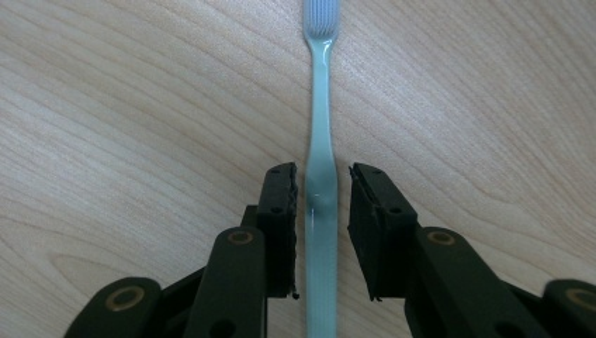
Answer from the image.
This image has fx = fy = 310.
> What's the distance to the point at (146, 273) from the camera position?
129 millimetres
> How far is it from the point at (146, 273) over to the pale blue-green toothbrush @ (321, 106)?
100 millimetres
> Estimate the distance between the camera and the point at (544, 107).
115 millimetres
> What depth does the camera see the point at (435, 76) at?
112 millimetres
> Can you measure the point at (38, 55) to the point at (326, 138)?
109 millimetres
